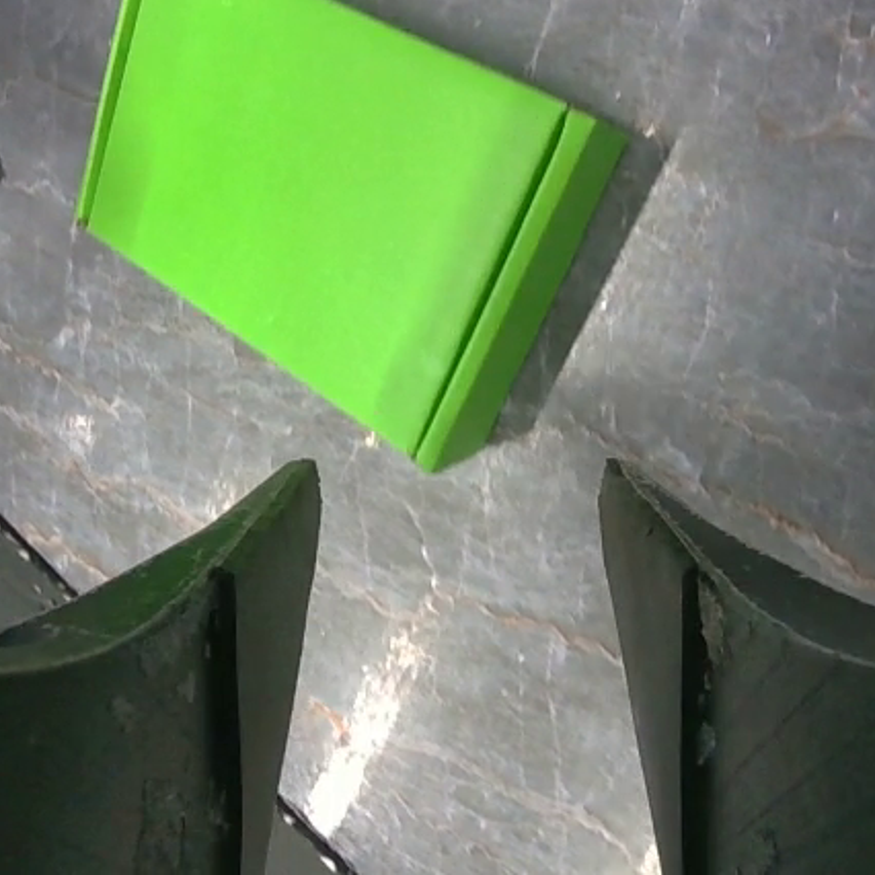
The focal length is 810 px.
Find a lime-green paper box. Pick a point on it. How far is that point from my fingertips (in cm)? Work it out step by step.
Where the fingertips would meet: at (456, 481), depth ≈ 14.9 cm
Lime-green paper box: at (356, 196), depth ≈ 17.2 cm
Forward = object depth - fingertip depth = 17.2 - 14.9 = 2.3 cm
Right of the fingertips ≈ -2.2 cm
Down from the fingertips ≈ -5.8 cm
Straight-line distance = √(forward² + right² + down²) = √(2.3² + (-2.2)² + (-5.8)²) = 6.6 cm
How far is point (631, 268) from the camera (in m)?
0.17
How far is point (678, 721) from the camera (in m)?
0.10
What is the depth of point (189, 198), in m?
0.20
